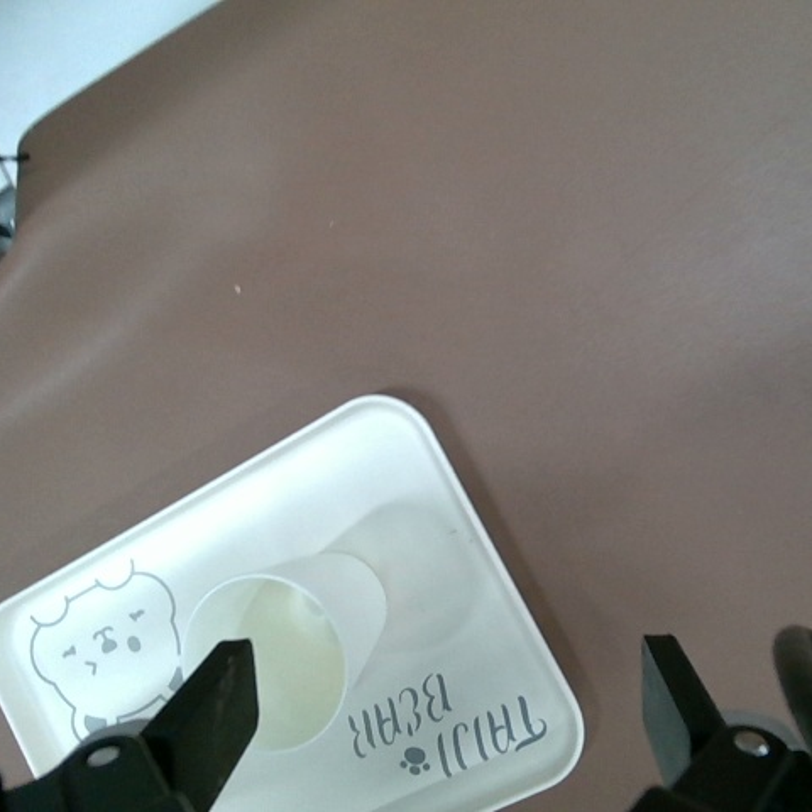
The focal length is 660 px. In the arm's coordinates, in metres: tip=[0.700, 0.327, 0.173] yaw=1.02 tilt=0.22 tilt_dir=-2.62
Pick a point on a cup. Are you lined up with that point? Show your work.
Cup: at (263, 608)
Going straight down, the gripper lands at: (534, 519)
Error right in the image ≈ -0.138 m
Error up in the image ≈ -0.043 m
Image right, in the arm's axes = (cos(yaw), sin(yaw)) = (cos(1.02), sin(1.02)) = (0.523, 0.852)
Image up, in the arm's axes = (-sin(yaw), cos(yaw)) = (-0.852, 0.523)
Move = error right × image right + error up × image up = -0.138 × (0.523, 0.852) + (-0.043) × (-0.852, 0.523) = (-0.036, -0.140) m
Target = tip + move = (0.700, 0.327) + (-0.036, -0.140) = (0.664, 0.187) m
Distance to move = √((-0.036)² + (-0.140)²) = 0.145 m
Lined up (within 0.02 m)? 0.145 ≥ 0.02, so no
